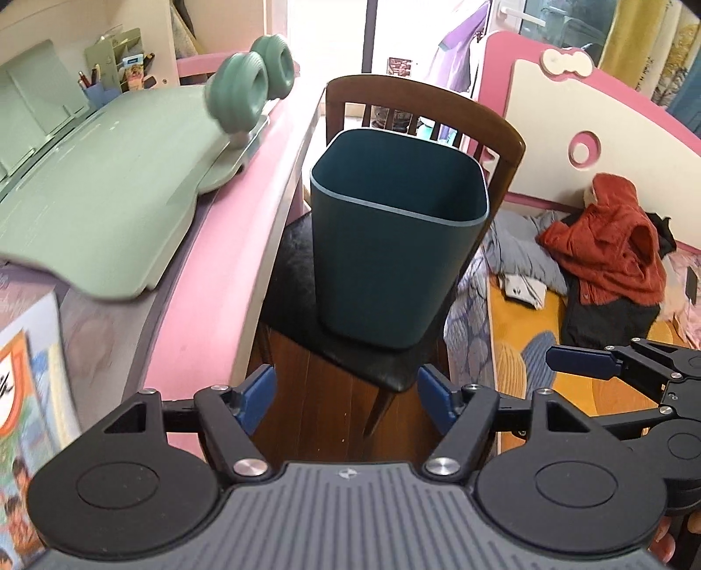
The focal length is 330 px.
Operator: What's the distance to the point at column 500, row 372 from the camera position?
(a) 1234mm
(b) 853mm
(c) 590mm
Robot: (c)
Operator: What's the distance to the point at column 123, row 198 from the camera position?
(a) 192mm
(b) 278mm
Robot: (b)
Operator: What's the distance to the point at column 610, row 242 from the camera position?
(a) 352mm
(b) 225mm
(c) 144mm
(d) 551mm
Robot: (d)
